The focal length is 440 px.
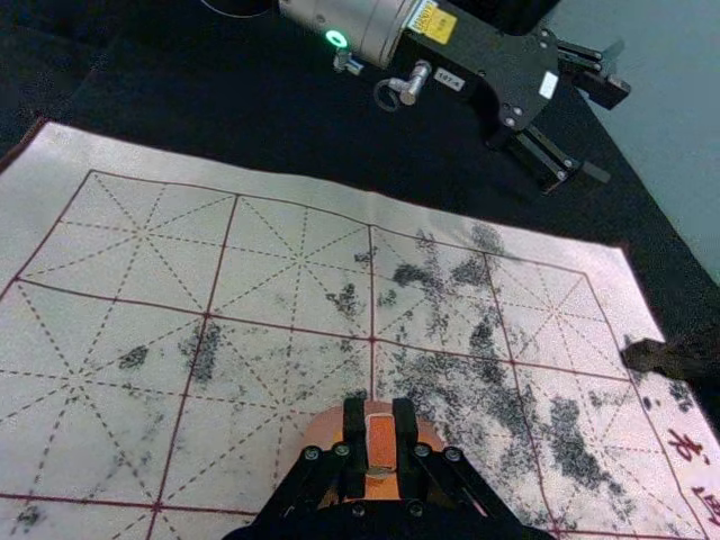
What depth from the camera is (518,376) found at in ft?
0.952

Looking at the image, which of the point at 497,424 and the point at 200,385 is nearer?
the point at 200,385

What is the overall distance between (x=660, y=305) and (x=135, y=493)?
413mm

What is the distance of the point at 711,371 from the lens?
1.033 feet

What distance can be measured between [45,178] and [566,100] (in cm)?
63.0

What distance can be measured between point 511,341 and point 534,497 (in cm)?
10.1

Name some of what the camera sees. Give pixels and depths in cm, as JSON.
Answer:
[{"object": "small orange-ended block", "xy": [383, 442], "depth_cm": 15.2}]

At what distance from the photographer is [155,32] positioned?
43.1 centimetres

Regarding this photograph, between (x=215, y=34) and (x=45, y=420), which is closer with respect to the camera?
(x=45, y=420)

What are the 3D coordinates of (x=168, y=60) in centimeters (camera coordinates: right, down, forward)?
(-17.4, -19.4, 40.5)

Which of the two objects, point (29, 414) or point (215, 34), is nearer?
point (29, 414)

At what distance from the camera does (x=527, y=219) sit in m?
0.406

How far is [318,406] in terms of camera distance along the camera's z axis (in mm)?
239

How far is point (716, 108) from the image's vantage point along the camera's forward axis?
462mm

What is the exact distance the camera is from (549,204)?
1.423 ft

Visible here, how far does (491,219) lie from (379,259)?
0.129 metres

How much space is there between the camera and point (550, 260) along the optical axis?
0.378 m

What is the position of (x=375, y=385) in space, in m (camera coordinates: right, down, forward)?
(0.010, 0.067, 0.256)
